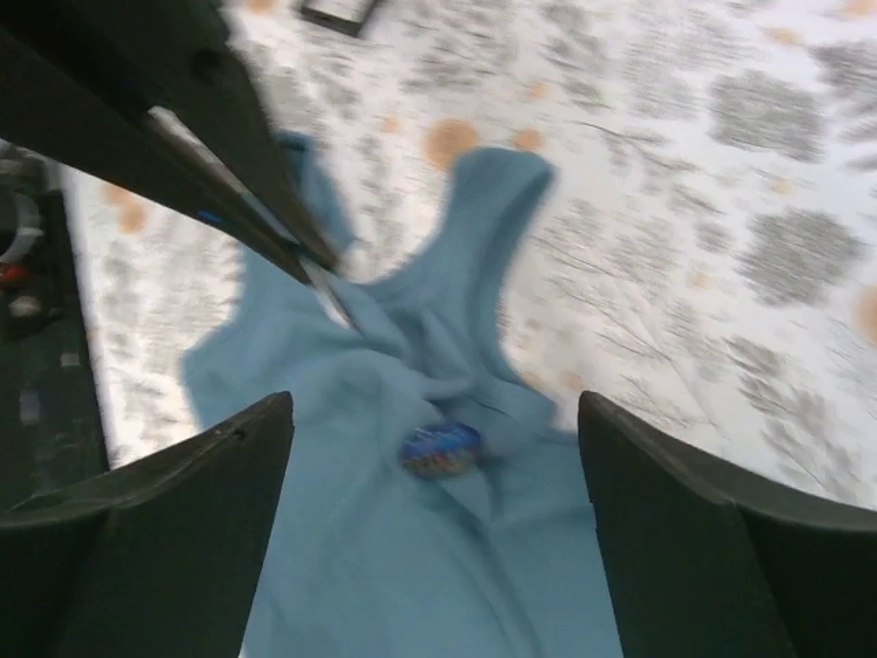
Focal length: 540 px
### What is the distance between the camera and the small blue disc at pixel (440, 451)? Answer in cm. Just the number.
27.3

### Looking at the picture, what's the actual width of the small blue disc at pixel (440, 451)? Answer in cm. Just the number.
4.2

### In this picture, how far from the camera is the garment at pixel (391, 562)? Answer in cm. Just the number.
33.6

